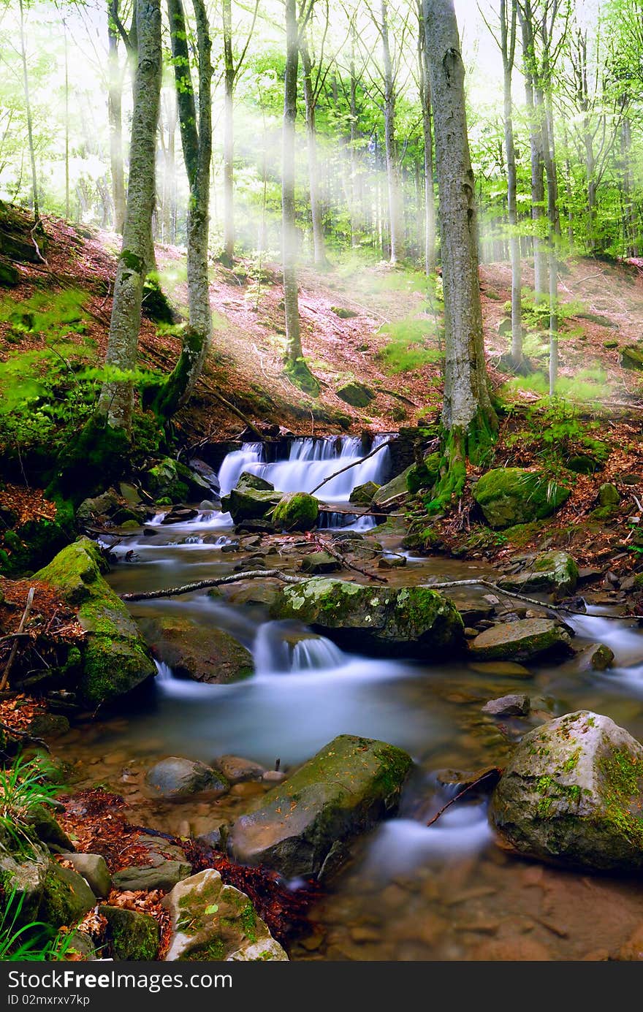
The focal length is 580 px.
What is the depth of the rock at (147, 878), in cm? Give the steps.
Opposite edges: (112, 875), (191, 875)
Actual size ≈ 33.1 cm
Apparent size = 191 - 112 = 79 px
Depth = focal length × actual size / apparent size = 580 × 33.1 / 79 = 243.0 cm
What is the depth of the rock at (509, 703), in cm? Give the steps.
Opposite edges: (483, 706), (530, 705)
Actual size ≈ 36.0 cm
Apparent size = √((530 - 483)² + (706 - 705)²) = 47 px
Depth = focal length × actual size / apparent size = 580 × 36.0 / 47 = 444.3 cm
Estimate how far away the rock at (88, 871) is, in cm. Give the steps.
Opposite edges: (66, 852), (106, 897)
Actual size ≈ 23.9 cm
Apparent size = √((106 - 66)² + (897 - 852)²) = 60 px
Depth = focal length × actual size / apparent size = 580 × 23.9 / 60 = 231.0 cm
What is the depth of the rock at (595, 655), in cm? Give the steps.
Opposite edges: (576, 658), (614, 658)
Actual size ≈ 34.1 cm
Apparent size = 614 - 576 = 38 px
Depth = focal length × actual size / apparent size = 580 × 34.1 / 38 = 520.5 cm
